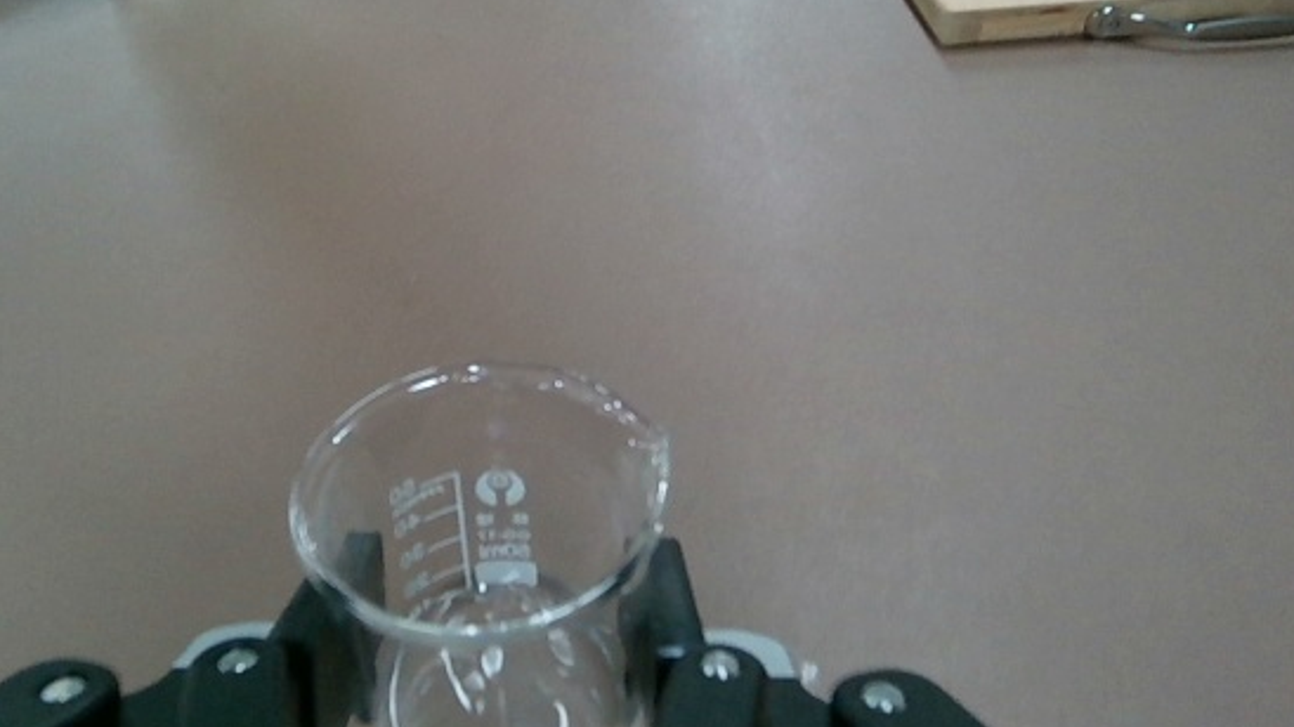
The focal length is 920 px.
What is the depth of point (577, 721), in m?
0.14
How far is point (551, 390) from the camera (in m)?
0.18
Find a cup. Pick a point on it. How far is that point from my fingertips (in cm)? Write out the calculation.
Where the fingertips would meet: pixel (510, 586), depth ≈ 16.4 cm
Cup: pixel (508, 485), depth ≈ 16.7 cm
Forward = object depth − fingertip depth = 16.7 − 16.4 = 0.3 cm
Right of the fingertips ≈ -0.1 cm
Down from the fingertips ≈ -1.7 cm
Straight-line distance = √(forward² + right² + down²) = √(0.3² + (-0.1)² + (-1.7)²) = 1.7 cm
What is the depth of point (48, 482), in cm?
25.1
